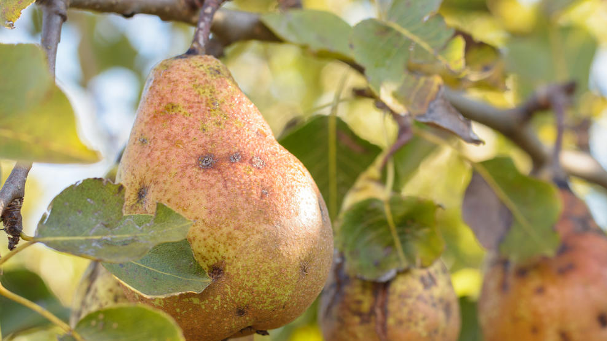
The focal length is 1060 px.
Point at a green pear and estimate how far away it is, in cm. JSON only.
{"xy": [225, 200], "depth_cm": 31.9}
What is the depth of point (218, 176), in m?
0.322
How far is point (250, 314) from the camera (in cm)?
32.6
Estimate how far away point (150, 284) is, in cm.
31.8
